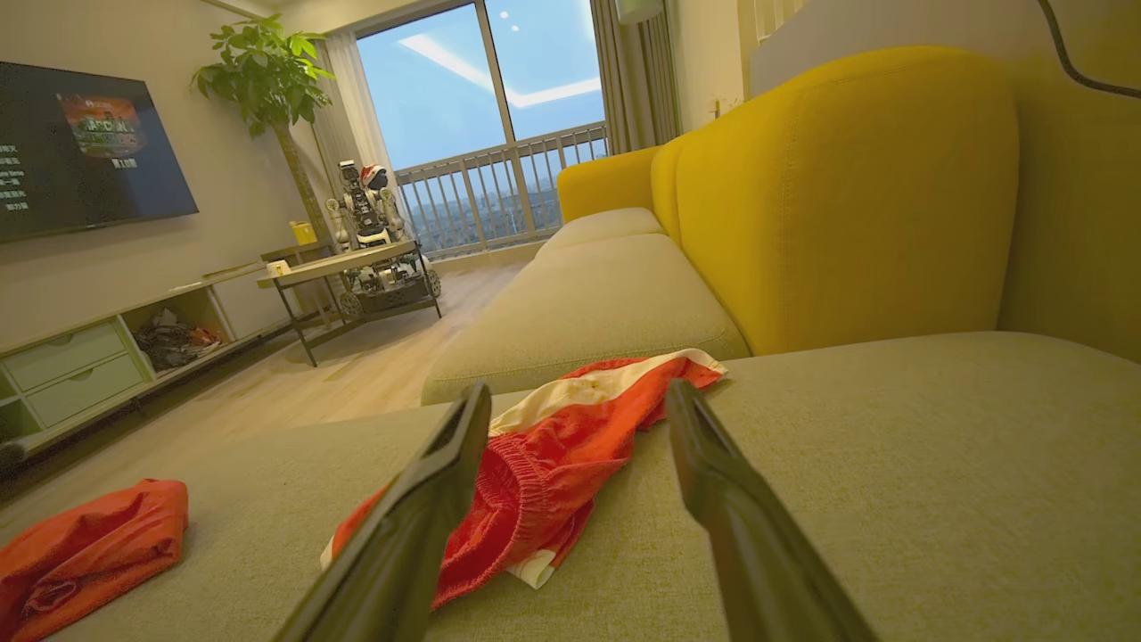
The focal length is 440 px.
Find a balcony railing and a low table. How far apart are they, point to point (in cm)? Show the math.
Balcony railing: pixel (500, 177), depth: about 331.4 cm
Low table: pixel (348, 263), depth: about 191.4 cm
Difference in the image plane: about 92.4 cm
Depth difference = 331.4 - 191.4 = 140.0 cm
Straight-line distance = sqrt(difference in the image plane^2 + depth difference^2) = sqrt(92.4^2 + 140.0^2) = 167.7 cm
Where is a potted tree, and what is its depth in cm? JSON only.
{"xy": [266, 70], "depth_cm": 223.2}
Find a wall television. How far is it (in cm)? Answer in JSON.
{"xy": [90, 143], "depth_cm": 171.2}
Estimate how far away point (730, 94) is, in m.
1.630
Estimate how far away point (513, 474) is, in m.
0.260
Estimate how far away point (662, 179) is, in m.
1.661
